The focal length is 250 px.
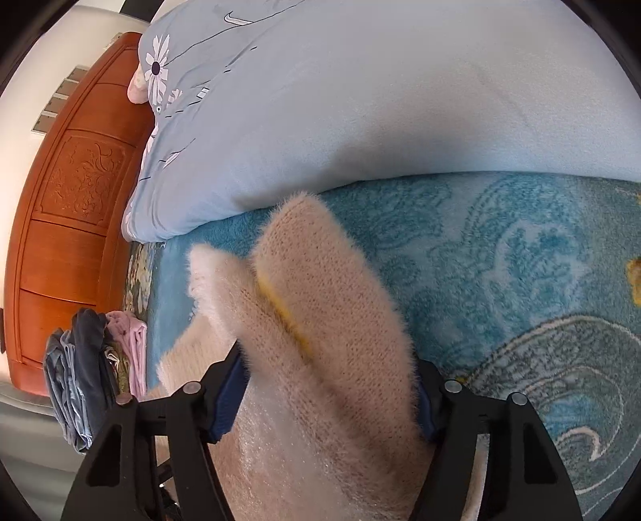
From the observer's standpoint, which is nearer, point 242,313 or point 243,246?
point 242,313

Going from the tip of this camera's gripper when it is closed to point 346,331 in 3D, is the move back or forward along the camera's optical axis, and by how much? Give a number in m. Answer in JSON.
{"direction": "back", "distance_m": 0.032}

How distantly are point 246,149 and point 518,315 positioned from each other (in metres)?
0.21

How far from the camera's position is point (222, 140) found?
0.732 feet

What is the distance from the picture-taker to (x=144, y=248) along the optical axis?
0.57 meters

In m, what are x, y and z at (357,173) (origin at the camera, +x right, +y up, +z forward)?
(0.023, 0.060, 0.136)

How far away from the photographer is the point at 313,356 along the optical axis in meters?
0.10

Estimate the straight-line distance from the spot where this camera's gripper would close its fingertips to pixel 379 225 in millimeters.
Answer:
75

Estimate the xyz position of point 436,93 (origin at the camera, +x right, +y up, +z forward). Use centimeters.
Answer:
(5.6, 8.6, 8.3)

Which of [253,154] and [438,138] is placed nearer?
[438,138]

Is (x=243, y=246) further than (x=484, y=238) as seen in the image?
Yes

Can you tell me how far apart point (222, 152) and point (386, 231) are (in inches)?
6.91

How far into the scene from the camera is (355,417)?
0.271 feet

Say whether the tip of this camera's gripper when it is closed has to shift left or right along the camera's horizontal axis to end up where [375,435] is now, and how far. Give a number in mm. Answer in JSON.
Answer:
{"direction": "right", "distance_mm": 21}

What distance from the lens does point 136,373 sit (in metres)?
0.42

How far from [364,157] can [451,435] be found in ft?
0.44

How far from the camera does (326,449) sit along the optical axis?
0.255 feet

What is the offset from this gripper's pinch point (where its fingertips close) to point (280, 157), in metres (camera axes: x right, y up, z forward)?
(-0.028, 0.117, 0.025)

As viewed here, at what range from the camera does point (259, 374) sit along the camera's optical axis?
9.9cm

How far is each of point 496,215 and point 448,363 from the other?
77mm

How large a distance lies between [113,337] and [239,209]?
0.49m

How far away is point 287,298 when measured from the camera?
0.10 metres

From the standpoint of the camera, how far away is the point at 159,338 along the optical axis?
0.38 metres

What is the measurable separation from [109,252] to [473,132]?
107.6 centimetres

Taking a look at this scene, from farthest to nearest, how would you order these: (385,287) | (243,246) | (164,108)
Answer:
(164,108) > (243,246) > (385,287)

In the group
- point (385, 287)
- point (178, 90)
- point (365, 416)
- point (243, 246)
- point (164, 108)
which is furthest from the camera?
point (164, 108)

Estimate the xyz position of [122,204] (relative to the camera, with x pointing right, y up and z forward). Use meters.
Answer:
(-0.788, 0.280, 0.722)
